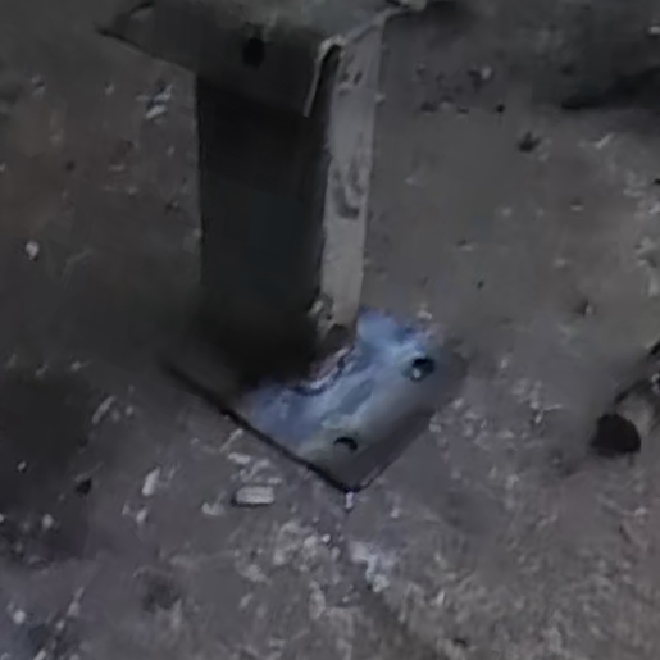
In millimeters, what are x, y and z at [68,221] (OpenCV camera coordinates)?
(-195, -81, 751)

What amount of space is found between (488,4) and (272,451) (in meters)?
0.566

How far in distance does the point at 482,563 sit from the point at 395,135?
417 mm

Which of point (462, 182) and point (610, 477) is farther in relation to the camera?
point (462, 182)

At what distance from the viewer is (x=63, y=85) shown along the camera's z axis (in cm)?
91.2

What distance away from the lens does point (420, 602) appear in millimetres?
562

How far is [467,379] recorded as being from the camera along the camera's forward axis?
0.670 meters

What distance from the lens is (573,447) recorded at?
0.645 metres

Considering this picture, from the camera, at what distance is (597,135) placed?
85.7cm

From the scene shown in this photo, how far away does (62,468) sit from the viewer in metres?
0.612

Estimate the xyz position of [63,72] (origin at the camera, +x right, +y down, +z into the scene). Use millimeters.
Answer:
(-242, -234, 913)

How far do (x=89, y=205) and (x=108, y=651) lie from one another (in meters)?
0.357

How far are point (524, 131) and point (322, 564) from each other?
0.447 metres

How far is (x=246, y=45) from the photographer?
519 mm

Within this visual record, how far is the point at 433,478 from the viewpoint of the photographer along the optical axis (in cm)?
61.6

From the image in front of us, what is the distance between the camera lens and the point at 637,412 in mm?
621

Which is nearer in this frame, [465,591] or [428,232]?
[465,591]

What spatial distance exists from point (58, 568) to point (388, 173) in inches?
16.18

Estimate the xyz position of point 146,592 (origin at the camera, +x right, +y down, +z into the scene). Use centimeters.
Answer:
(-10.0, 14.3, 55.4)

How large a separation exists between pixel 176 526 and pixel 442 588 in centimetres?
15.4

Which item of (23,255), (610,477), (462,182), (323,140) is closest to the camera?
(323,140)

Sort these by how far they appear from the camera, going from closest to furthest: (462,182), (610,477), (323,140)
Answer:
(323,140), (610,477), (462,182)
